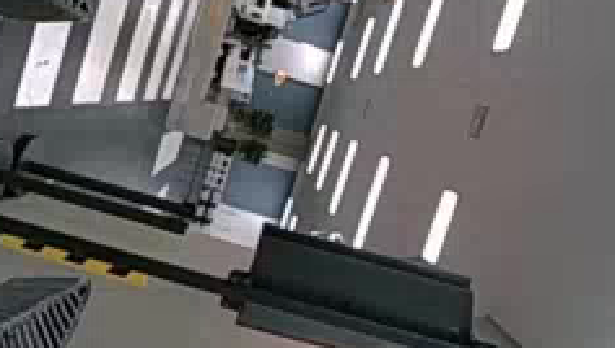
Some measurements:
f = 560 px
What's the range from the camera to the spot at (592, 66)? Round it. I'd say 296 cm.
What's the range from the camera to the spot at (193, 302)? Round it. I'd say 234 cm.
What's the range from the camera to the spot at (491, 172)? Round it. I'd say 378 cm.
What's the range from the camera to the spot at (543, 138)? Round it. I'd say 324 cm.
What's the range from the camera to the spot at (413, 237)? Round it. I'd say 485 cm.
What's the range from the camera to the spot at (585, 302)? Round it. I'd say 253 cm.
